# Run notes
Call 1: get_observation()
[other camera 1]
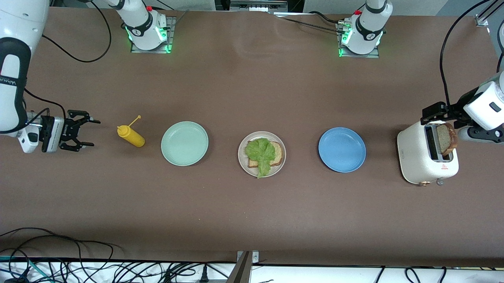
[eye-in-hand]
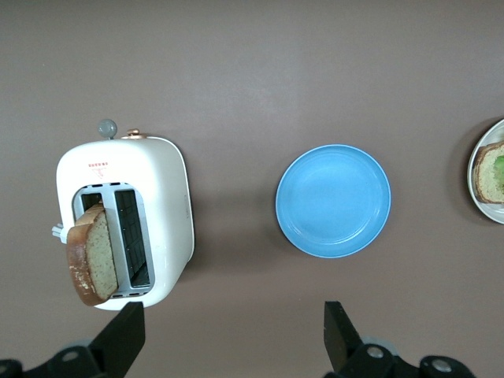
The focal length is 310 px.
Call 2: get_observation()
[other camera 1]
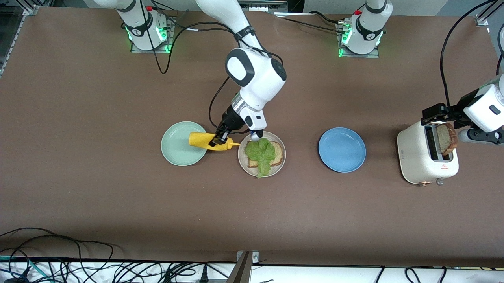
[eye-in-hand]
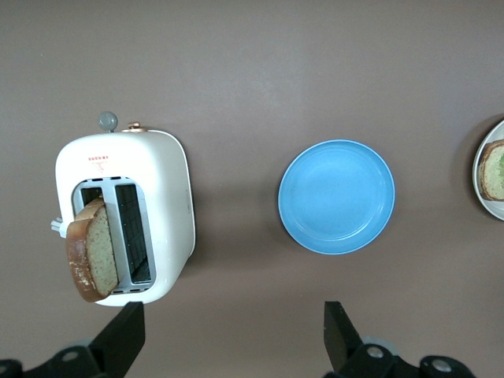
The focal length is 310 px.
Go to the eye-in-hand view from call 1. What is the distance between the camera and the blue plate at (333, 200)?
About 53.9 cm.

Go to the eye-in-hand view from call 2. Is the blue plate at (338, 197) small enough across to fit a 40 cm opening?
Yes.

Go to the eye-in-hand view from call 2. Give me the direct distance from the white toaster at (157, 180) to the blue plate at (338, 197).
About 31.0 cm.

